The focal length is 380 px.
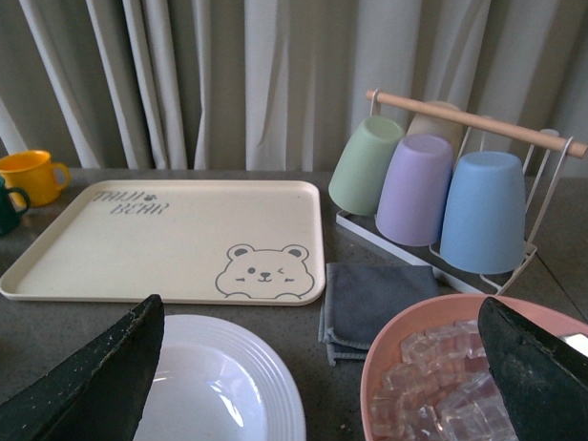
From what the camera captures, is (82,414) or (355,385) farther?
(355,385)

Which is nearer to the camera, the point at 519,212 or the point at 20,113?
the point at 519,212

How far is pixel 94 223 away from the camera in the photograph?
1.794ft

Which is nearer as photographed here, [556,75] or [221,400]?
[221,400]

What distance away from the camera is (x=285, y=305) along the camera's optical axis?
1.354 ft

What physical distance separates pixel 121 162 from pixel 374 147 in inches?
20.28

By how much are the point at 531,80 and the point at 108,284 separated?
65.3 centimetres

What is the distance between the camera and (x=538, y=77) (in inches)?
23.01

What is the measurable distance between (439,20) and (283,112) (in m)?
0.255

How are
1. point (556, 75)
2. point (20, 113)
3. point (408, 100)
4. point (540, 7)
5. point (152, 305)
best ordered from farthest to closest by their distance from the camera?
point (20, 113) > point (556, 75) > point (540, 7) > point (408, 100) > point (152, 305)

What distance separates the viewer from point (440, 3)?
1.681 feet

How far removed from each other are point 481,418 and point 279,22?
508 millimetres

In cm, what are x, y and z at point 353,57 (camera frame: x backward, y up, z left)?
(-58.5, 25.1, -9.2)

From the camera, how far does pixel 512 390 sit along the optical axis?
0.086 meters

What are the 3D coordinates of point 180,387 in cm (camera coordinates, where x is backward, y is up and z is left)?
(-32.2, -14.3, 9.7)

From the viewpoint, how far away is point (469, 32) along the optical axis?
20.68 inches

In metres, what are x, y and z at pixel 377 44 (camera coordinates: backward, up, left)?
(-0.544, 0.253, -0.120)

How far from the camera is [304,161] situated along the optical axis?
0.679 meters

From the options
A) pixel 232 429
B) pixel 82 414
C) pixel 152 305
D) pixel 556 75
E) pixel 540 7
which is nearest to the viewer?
pixel 82 414

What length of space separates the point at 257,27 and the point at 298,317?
0.398m

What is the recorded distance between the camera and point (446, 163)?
0.369m

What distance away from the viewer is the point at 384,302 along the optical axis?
395mm

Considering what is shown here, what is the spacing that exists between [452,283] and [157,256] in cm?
35.9
